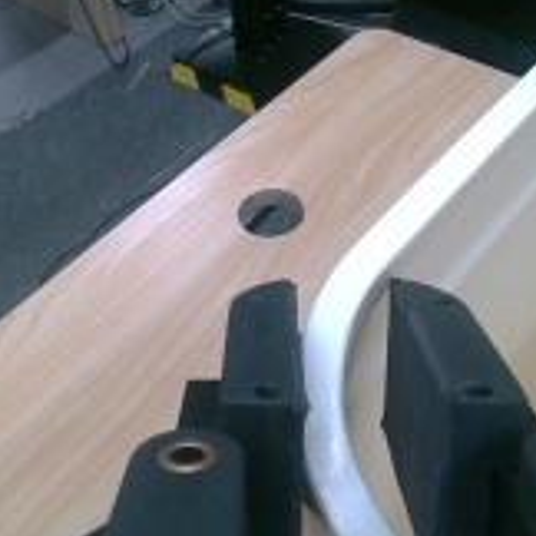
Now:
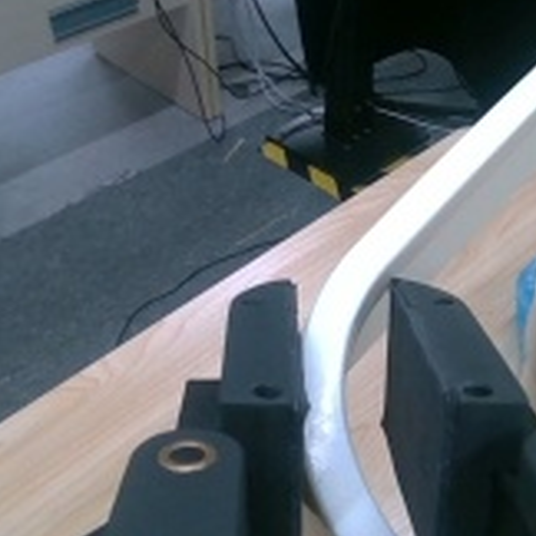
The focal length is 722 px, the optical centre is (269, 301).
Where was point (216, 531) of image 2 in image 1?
on the gripper
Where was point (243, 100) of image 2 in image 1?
[145, 19]
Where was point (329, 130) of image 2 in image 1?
[239, 43]
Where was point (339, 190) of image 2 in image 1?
[256, 107]
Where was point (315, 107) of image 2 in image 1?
[223, 18]
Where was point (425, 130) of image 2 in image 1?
[342, 32]
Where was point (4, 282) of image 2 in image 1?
out of view
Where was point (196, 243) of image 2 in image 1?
[108, 184]
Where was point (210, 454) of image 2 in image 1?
on the gripper
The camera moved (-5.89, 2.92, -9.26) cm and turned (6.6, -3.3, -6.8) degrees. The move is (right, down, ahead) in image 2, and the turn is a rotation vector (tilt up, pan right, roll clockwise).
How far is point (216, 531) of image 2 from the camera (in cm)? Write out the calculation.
Match in image 1: it moves with the camera, so can't triangulate
Estimated depth ≈ 6.0 cm
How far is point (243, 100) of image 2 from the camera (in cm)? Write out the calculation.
Match in image 1: (145, 19)
Lens distortion: small
Corrected for the turn = (145, 19) rotated by (-6.6, 3.3, 6.8) degrees = (219, 103)
Disparity in x = 219 - 243 = -24 px
Pixels from centre = 219 - 269 = -50 px
Depth = (focal length * move right - pixels from centre * move ahead) / disparity = (722 * (-5.89) - (-50) * (-9.26)) / (-24) = (-4252.58 - 463) / (-24) = -4715.58 / (-24) = 196.5 cm
